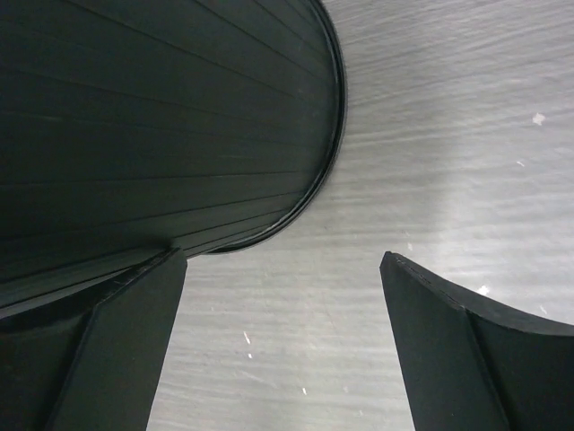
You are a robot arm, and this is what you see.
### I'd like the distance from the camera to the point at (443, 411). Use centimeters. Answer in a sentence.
The range from the camera to the point at (443, 411) is 9.1 centimeters.

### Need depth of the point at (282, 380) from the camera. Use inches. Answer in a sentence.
The point at (282, 380) appears at a camera distance of 12.0 inches.

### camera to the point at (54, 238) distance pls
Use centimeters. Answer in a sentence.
The z-distance from the camera to the point at (54, 238) is 9.5 centimeters.

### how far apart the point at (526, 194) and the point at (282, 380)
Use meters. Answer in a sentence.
The distance separating the point at (526, 194) and the point at (282, 380) is roughly 0.237 meters.

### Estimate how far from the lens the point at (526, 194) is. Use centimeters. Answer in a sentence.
Along the camera's viewing axis, the point at (526, 194) is 22.3 centimeters out.

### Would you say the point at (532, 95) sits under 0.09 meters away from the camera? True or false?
false

